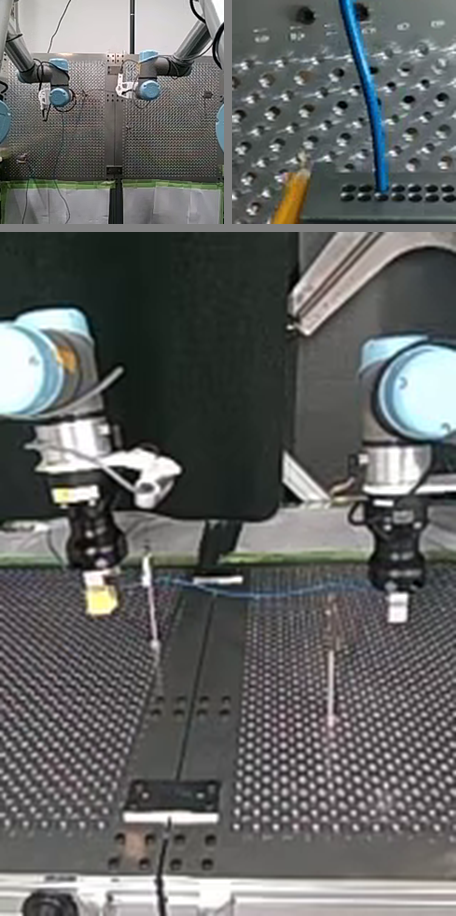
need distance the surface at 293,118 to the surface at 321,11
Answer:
Approx. 65 millimetres.
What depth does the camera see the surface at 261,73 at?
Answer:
Approx. 311 millimetres.
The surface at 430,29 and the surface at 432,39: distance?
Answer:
Approx. 6 millimetres.
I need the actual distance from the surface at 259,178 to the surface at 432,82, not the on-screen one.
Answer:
Approx. 119 millimetres.
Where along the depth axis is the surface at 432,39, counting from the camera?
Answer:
Approx. 302 millimetres.
